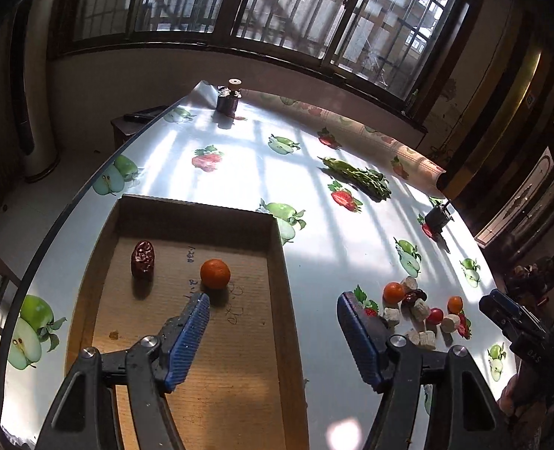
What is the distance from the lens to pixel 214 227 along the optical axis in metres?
0.274

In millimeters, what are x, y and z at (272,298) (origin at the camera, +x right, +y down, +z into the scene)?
(-4, 79, 239)

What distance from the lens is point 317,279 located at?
281 millimetres

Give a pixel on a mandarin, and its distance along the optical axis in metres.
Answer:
(215, 273), 0.217 metres

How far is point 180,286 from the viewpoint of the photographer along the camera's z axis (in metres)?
0.217

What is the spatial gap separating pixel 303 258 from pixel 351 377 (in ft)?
0.533

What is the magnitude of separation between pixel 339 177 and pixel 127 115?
106.5cm

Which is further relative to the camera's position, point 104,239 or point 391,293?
point 391,293

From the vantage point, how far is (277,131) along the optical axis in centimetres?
53.8

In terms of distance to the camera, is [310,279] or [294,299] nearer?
[294,299]

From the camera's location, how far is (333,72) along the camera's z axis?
1035mm

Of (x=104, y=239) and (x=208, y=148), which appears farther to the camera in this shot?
(x=208, y=148)

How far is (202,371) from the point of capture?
168 mm

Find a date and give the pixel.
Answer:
(142,260)

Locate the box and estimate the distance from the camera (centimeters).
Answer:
(282, 266), 23.9 centimeters

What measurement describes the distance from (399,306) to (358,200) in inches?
8.92

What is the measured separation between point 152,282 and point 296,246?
187 millimetres

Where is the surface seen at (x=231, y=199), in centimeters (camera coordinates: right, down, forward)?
(-6.6, -3.8, 33.0)

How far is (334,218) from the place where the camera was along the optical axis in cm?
37.2

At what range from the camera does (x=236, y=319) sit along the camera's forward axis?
0.214m
